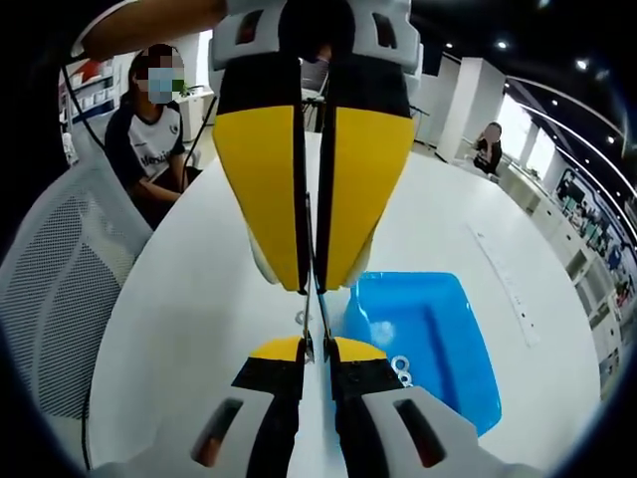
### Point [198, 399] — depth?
11.7 cm

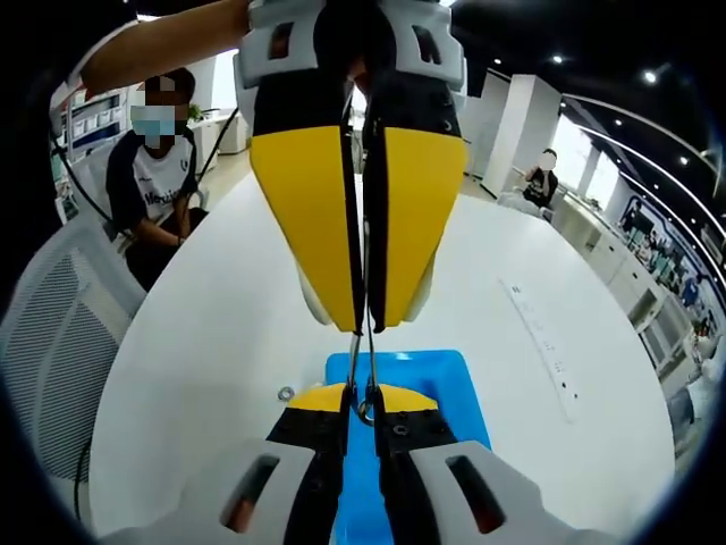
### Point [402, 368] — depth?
20.3 cm

